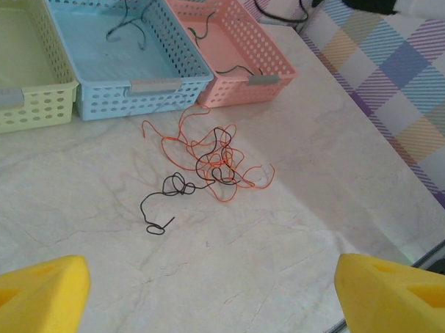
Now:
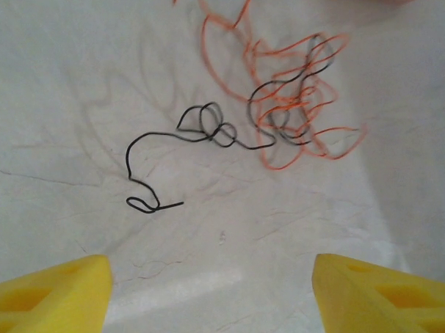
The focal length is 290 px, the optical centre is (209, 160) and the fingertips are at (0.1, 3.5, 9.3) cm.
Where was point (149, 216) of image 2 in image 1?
[161, 240]
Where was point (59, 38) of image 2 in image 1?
[96, 166]
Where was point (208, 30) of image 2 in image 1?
[165, 144]
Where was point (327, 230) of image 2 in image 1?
[277, 230]
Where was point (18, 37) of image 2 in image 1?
[78, 171]
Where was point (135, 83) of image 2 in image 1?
[135, 177]
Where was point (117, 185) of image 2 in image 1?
[139, 227]
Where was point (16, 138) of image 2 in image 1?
[86, 214]
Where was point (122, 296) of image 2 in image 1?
[158, 288]
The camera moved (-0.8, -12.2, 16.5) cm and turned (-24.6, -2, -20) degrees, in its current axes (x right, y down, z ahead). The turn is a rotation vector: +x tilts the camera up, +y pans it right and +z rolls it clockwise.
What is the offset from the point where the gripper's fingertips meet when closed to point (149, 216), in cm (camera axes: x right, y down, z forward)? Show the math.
In image 1: (161, 240)
Lens distortion: small
With the camera's turn undone = (161, 240) rotated by (24.6, 2, 20) degrees = (169, 96)
Disparity in y = 96 - 216 = -120 px
Pixels from centre = 96 - 160 = -64 px
Depth = (focal length * move down - pixels from centre * move ahead) / disparity = (290 * (-12.2) - (-64) * 16.5) / (-120) = (-3538 - (-1056)) / (-120) = -2482 / (-120) = 20.7 cm
Right of the camera = (x - centre x) * depth / focal length = (149 - 209) * 20.7 / 290 = -4.3 cm
Down from the camera = (y - centre y) * depth / focal length = (216 - 160) * 20.7 / 290 = 4.0 cm
From the fingertips = (right, down, depth) - fingertips = (-4.3, 4.0, 20.7) - (0.1, 3.5, 9.3) = (-4.4, 0.5, 11.4) cm
Between the fingers? no
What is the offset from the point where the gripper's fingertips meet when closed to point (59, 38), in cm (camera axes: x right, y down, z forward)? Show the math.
In image 1: (96, 166)
Lens distortion: small
With the camera's turn undone = (96, 166) rotated by (24.6, 2, 20) degrees = (123, -6)
Disparity in x = 123 - 59 = 64 px
Pixels from centre = 123 - 209 = -86 px
Depth = (focal length * move right - pixels from centre * move ahead) / disparity = (290 * (-0.8) - (-86) * 16.5) / 64 = (-232 - (-1419)) / 64 = 1187 / 64 = 18.5 cm
Right of the camera: about -9.6 cm
Down from the camera: about -8.0 cm
From the fingertips = (right, down, depth) - fingertips = (-9.6, -8.0, 18.5) - (0.1, 3.5, 9.3) = (-9.7, -11.5, 9.2) cm
Between the fingers? no
